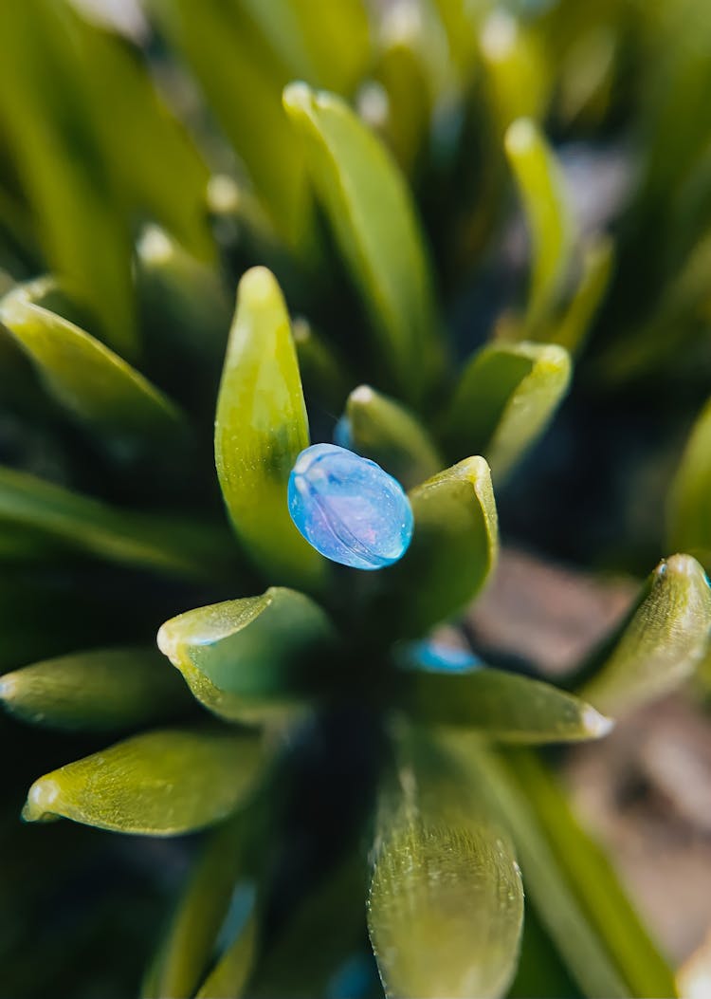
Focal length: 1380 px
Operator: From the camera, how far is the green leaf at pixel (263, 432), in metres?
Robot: 0.075 m
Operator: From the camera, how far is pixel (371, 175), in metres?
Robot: 0.090 m
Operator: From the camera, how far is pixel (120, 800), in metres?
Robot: 0.076 m
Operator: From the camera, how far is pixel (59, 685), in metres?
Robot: 0.081 m
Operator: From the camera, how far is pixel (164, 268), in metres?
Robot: 0.090 m
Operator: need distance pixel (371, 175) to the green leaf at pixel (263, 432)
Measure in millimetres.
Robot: 24 mm
